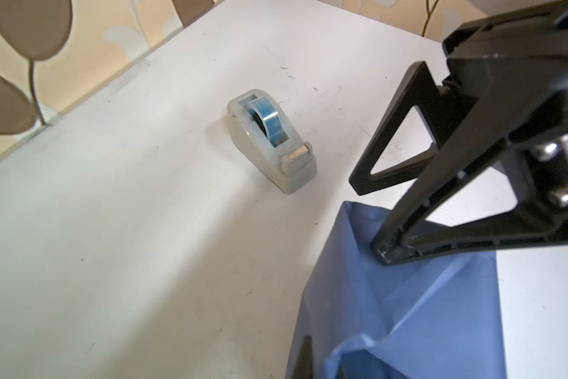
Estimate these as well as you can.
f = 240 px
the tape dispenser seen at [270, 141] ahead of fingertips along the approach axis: 21.3 cm.
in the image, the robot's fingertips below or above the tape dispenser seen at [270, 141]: Below.
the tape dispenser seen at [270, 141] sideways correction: 5.5 cm to the left.
